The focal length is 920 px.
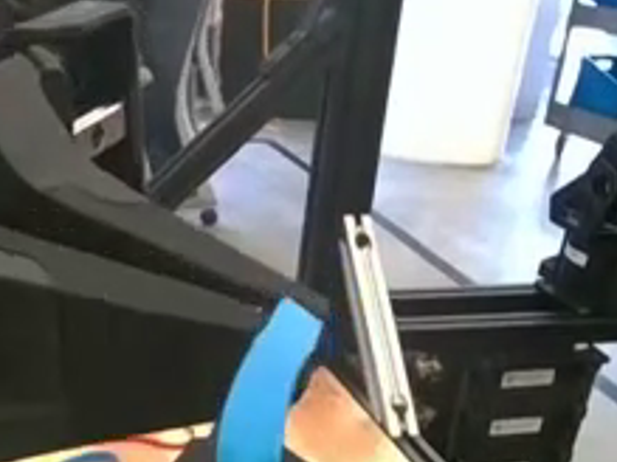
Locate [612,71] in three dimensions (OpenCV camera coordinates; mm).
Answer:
(1346, -705, 4494)

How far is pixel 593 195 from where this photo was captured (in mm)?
745

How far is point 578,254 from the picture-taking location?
76.3cm

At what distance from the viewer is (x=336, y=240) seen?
24.93 inches

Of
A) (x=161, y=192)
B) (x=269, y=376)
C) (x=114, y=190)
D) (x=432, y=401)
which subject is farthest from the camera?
(x=432, y=401)

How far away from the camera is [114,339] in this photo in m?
0.128

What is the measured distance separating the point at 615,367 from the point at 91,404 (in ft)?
9.393

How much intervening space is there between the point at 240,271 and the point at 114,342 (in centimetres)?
2.3

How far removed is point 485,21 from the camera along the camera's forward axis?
432.9 cm

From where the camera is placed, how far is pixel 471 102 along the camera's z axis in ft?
14.547

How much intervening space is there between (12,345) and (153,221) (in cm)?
3.2

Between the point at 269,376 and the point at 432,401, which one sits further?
the point at 432,401

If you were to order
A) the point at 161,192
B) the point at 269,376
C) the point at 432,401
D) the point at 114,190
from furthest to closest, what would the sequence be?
1. the point at 432,401
2. the point at 161,192
3. the point at 114,190
4. the point at 269,376

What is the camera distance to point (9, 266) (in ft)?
0.414

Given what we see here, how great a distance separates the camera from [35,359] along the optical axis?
13.0cm

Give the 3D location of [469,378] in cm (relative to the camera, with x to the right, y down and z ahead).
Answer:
(11.8, 11.3, 71.1)

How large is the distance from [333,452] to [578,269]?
1.008 ft

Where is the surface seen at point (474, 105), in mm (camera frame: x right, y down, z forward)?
(734, -561, 4434)

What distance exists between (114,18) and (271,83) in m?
0.371

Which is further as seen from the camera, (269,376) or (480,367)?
(480,367)

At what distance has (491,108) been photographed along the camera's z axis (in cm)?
444.7

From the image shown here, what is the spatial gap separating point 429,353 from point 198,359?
1.901 feet

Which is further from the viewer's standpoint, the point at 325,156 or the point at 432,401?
the point at 432,401
